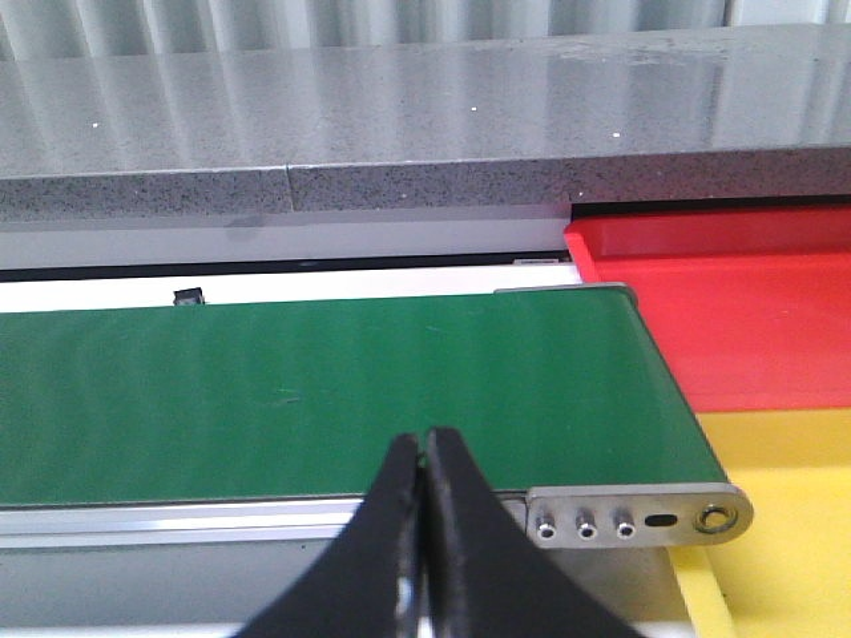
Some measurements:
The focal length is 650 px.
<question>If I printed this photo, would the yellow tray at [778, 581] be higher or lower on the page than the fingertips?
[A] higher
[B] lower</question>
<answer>B</answer>
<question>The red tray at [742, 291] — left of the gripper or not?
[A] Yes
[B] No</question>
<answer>B</answer>
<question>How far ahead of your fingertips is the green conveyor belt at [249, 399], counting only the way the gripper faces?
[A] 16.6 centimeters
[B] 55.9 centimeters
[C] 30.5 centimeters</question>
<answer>A</answer>
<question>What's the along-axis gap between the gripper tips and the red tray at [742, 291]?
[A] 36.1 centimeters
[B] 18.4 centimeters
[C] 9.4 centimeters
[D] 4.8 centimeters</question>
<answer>A</answer>
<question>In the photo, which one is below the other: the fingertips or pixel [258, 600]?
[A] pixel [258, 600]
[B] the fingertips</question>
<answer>A</answer>
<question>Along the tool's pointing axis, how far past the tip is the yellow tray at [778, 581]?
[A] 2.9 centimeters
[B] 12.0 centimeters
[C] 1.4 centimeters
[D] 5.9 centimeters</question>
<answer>B</answer>
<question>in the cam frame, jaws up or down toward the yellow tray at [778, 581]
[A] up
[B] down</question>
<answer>B</answer>
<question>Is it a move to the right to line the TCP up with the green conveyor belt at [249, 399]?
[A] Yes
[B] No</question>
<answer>B</answer>
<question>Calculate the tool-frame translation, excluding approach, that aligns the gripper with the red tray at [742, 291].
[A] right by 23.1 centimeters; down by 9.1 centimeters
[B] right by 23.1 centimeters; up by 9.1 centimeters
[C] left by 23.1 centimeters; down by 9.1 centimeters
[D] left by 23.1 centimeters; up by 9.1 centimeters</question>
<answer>A</answer>
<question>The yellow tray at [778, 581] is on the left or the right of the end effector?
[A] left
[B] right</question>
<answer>B</answer>
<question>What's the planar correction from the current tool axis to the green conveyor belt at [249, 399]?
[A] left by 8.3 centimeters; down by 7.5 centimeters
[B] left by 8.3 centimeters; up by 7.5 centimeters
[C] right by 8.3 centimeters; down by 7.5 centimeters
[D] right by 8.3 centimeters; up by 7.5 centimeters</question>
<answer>A</answer>
